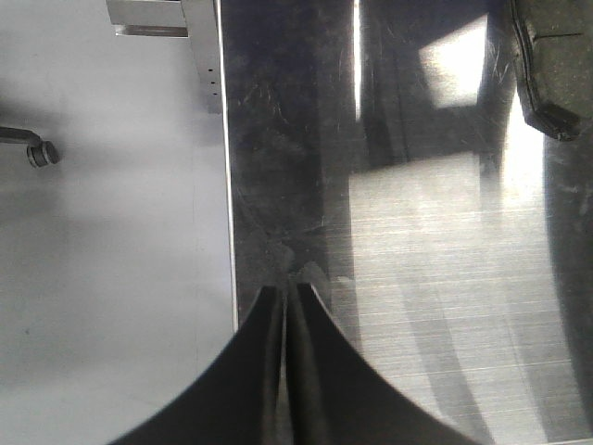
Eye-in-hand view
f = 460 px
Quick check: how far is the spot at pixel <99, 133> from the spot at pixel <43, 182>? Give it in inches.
about 6.3 in
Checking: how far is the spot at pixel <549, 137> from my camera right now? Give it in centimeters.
about 26.6 cm
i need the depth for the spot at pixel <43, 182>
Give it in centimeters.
about 100.0 cm
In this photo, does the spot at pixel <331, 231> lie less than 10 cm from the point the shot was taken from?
no
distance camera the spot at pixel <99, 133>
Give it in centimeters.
about 103.2 cm
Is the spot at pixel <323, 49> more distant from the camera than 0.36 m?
no
